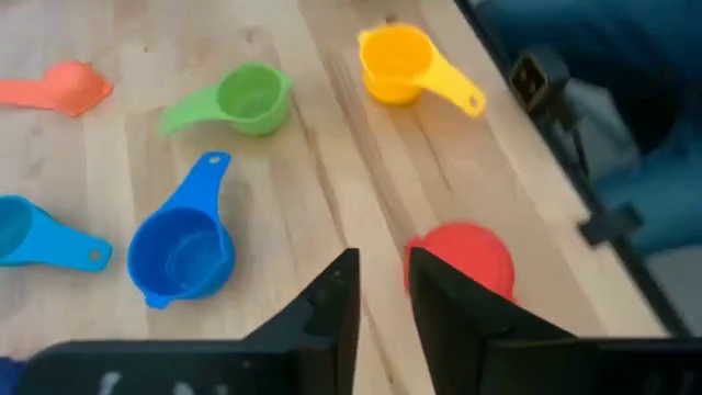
distance from camera to the blue handle near (57, 246), in cm? Roughly is fine. Tell me briefly.
31 centimeters, roughly.
How much should the claw move across and up or down to aim at the yellow cup near (408, 67), in cm? Roughly is fine. Tell me briefly.
Translate 5 centimeters right and 6 centimeters up.
How far are the fingers' ends from the green cup near (245, 100), in cm? Roughly is fine. Tell me briefly.
The gap is 32 centimeters.
